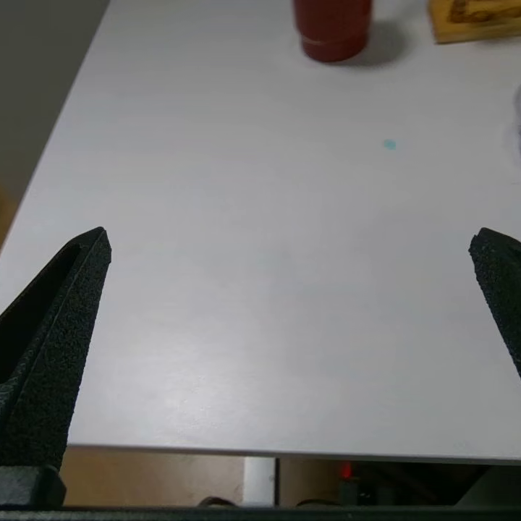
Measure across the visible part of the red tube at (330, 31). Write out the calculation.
True size: about 6.7 cm
Edge pixels: (298, 31), (368, 31)
Size in pixels = 368 - 298 = 70 px
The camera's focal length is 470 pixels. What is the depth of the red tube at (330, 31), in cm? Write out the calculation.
Depth = focal length * true size / size in pixels = 470 * 6.7 / 70 = 45.0 cm
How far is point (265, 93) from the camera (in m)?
0.451
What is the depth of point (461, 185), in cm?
35.6
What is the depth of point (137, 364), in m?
0.324
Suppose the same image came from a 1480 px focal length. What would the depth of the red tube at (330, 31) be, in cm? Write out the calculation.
Depth = focal length * true size / size in pixels = 1480 * 6.7 / 70 = 141.7 cm
